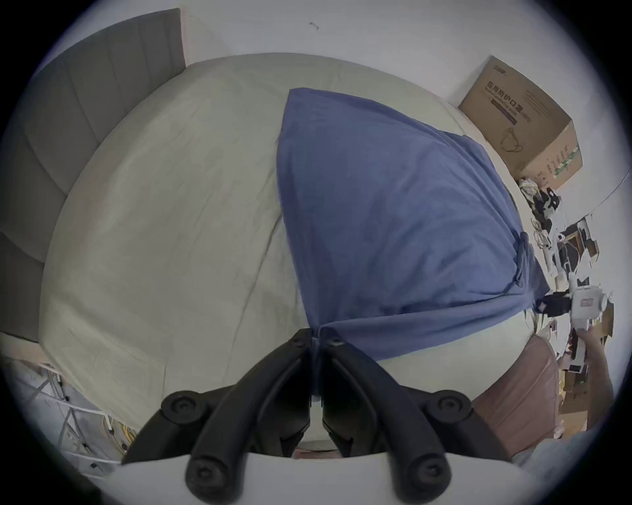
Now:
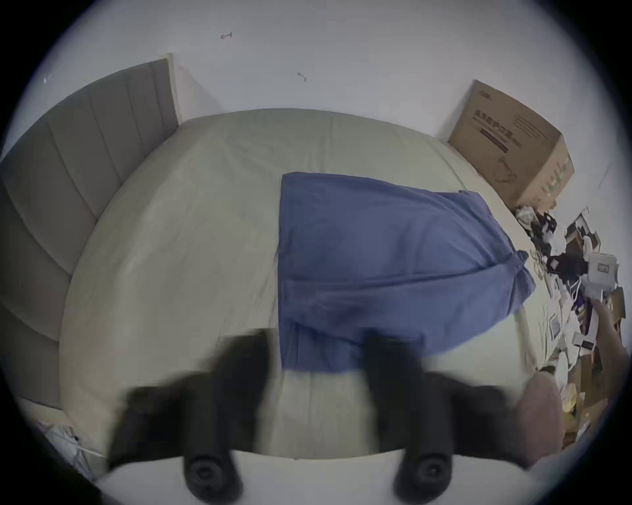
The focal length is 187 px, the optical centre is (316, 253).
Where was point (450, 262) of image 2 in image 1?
[451, 182]
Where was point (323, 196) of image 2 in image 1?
[327, 107]
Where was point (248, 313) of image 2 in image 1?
[238, 179]
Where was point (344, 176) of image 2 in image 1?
[349, 98]
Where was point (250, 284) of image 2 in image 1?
[244, 157]
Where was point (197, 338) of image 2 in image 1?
[179, 205]
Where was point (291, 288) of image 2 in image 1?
[286, 162]
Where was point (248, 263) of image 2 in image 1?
[246, 143]
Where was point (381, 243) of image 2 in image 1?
[382, 146]
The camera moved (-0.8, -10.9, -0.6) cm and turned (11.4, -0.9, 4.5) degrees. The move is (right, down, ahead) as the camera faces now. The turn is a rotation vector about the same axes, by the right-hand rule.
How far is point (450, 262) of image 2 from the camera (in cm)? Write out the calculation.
In image 1: (451, 182)
Lens distortion: too large to triangulate
Estimated depth ≈ 29.1 cm
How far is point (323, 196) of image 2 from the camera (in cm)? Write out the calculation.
In image 1: (327, 107)
Lens distortion: too large to triangulate
Estimated depth ≈ 33.6 cm
